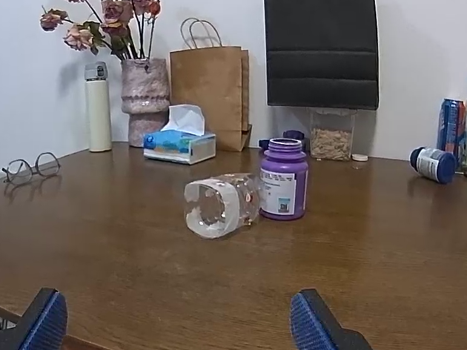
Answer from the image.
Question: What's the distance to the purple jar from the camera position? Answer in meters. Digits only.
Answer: 0.461

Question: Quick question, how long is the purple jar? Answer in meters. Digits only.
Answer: 0.106

